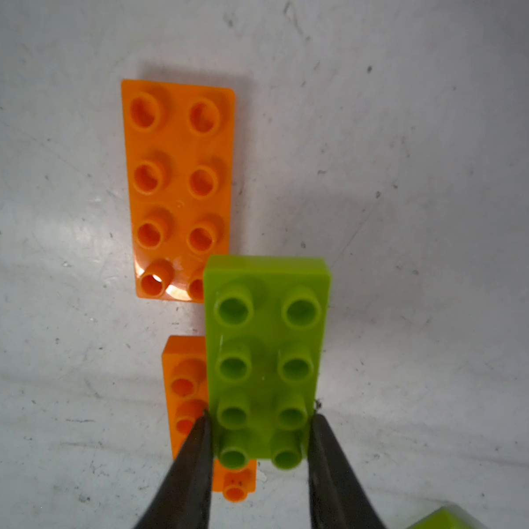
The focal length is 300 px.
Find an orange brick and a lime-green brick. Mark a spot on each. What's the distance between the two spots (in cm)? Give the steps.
Orange brick: at (178, 118), depth ≈ 8.5 cm
Lime-green brick: at (266, 296), depth ≈ 7.4 cm
Difference in the image plane ≈ 5.3 cm
Depth difference = 8.5 - 7.4 = 1.1 cm
Straight-line distance = √(difference in the image plane² + depth difference²) = √(5.3² + 1.1²) = 5.4 cm
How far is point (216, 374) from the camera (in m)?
0.081
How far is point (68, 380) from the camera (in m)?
0.130
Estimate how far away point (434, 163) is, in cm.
9.7
